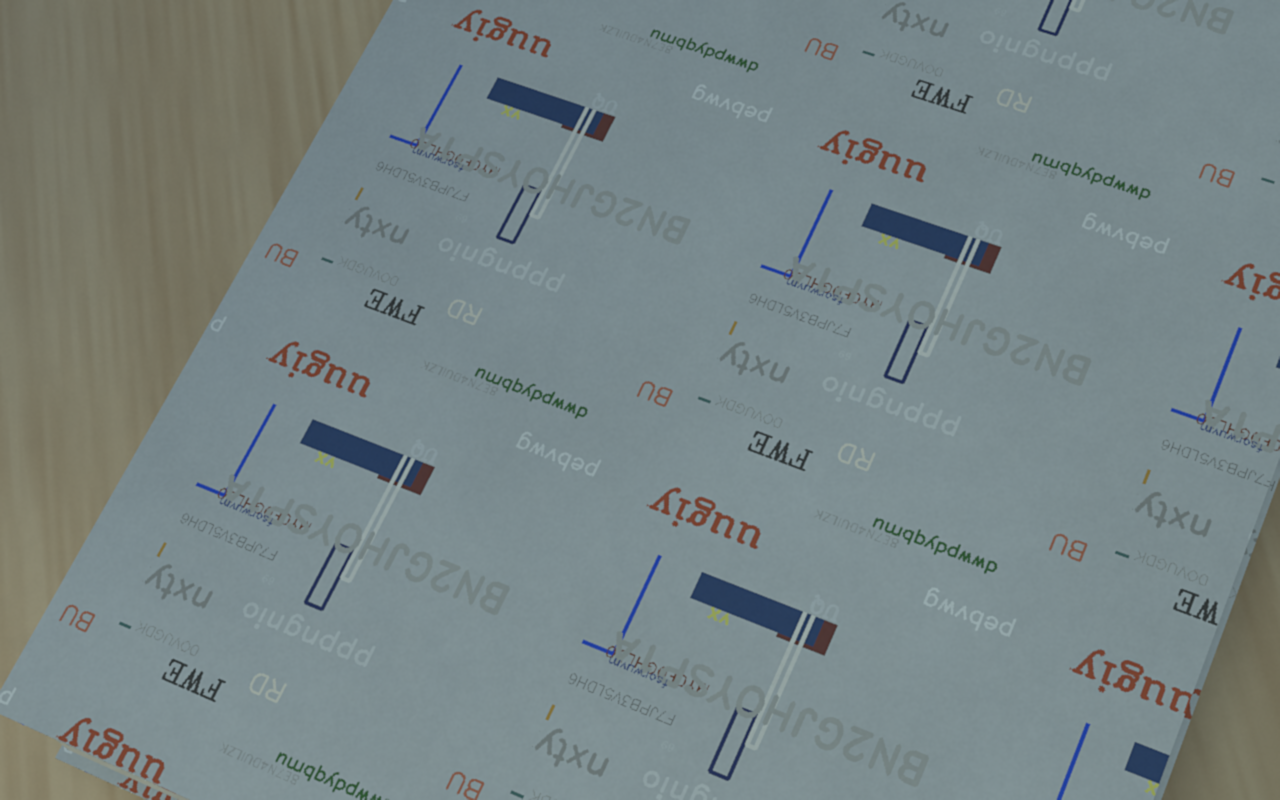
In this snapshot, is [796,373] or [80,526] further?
[80,526]

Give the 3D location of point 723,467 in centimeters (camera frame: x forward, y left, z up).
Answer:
(33.7, -1.3, -1.0)

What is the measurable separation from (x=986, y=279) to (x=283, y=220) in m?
0.12

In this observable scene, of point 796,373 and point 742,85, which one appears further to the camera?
point 742,85

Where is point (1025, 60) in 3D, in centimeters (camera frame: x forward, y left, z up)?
(36.0, -6.3, 5.5)

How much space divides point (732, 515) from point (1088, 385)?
0.189 feet

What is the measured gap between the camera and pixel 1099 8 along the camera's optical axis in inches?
14.29

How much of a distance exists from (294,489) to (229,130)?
3.64 inches

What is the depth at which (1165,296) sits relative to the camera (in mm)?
341

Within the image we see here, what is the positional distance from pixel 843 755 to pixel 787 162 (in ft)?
0.32

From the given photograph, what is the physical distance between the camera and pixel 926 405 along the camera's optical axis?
338 millimetres

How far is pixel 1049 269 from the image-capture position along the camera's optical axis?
34.5cm

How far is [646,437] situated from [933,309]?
49mm

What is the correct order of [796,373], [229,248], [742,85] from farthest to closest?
[229,248]
[742,85]
[796,373]

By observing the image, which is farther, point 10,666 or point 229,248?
point 229,248

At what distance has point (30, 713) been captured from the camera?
0.33m

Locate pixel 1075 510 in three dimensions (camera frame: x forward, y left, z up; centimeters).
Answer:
(32.8, -6.5, -1.6)

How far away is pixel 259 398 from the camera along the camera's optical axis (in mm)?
351

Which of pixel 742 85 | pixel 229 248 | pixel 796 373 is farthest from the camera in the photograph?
pixel 229 248

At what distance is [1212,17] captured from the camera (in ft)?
1.18

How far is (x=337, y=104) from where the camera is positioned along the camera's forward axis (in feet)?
1.22

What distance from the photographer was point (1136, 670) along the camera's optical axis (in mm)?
317

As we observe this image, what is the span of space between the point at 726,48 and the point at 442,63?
0.05 meters
